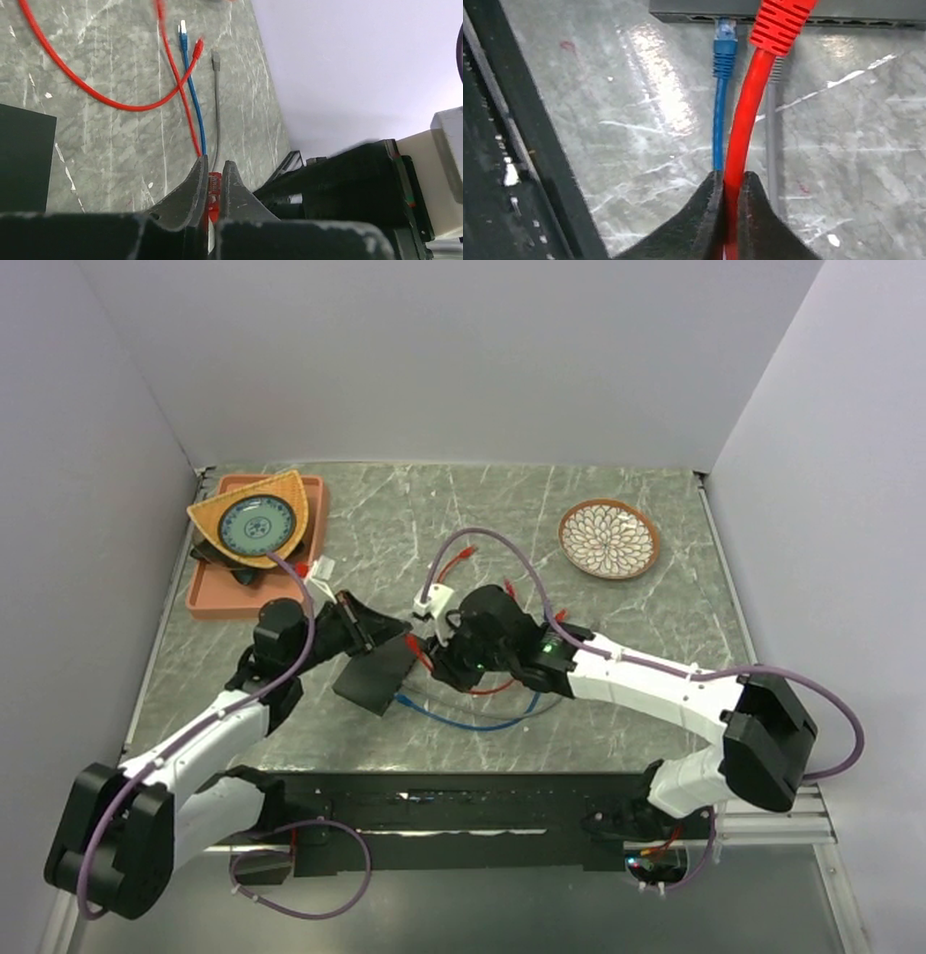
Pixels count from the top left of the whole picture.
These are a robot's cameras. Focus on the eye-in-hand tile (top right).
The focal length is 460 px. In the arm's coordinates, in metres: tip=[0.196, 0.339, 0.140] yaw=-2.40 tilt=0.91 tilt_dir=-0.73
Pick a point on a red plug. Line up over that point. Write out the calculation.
Red plug: pixel (787, 8)
Going straight down, the gripper lands at: (767, 163)
Error right in the image ≈ 0.020 m
Error up in the image ≈ 0.047 m
Image right, in the arm's axes = (cos(yaw), sin(yaw)) = (cos(-2.40), sin(-2.40)) = (-0.737, -0.675)
Image up, in the arm's axes = (-sin(yaw), cos(yaw)) = (0.675, -0.737)
Move = error right * image right + error up * image up = 0.020 * (-0.737, -0.675) + 0.047 * (0.675, -0.737) = (0.017, -0.048) m
Target = tip + move = (0.196, 0.339) + (0.017, -0.048) = (0.213, 0.291) m
Length of the move = sqrt(0.017^2 + (-0.048)^2) = 0.051 m
Lined up already (within 0.02 m)? 0.051 >= 0.02, so no
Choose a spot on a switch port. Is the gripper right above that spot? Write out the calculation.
Switch port: pixel (856, 22)
Going straight down, the gripper lands at: (767, 163)
Error right in the image ≈ 0.051 m
Error up in the image ≈ 0.079 m
Image right, in the arm's axes = (cos(yaw), sin(yaw)) = (cos(-2.40), sin(-2.40)) = (-0.737, -0.675)
Image up, in the arm's axes = (-sin(yaw), cos(yaw)) = (0.675, -0.737)
Move = error right * image right + error up * image up = 0.051 * (-0.737, -0.675) + 0.079 * (0.675, -0.737) = (0.016, -0.093) m
Target = tip + move = (0.196, 0.339) + (0.016, -0.093) = (0.212, 0.246) m
Length of the move = sqrt(0.016^2 + (-0.093)^2) = 0.094 m
Lined up (within 0.02 m)? 0.094 >= 0.02, so no
